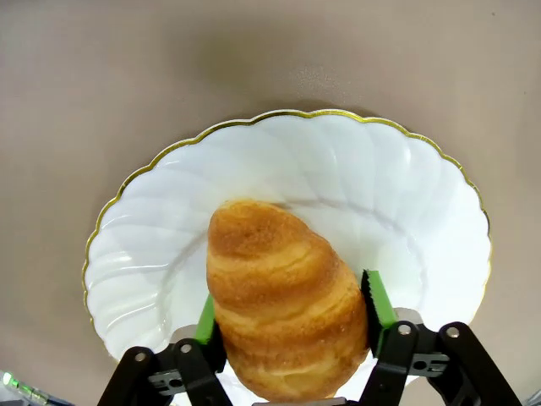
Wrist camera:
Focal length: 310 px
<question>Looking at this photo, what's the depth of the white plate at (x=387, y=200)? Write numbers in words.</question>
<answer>twelve centimetres</answer>
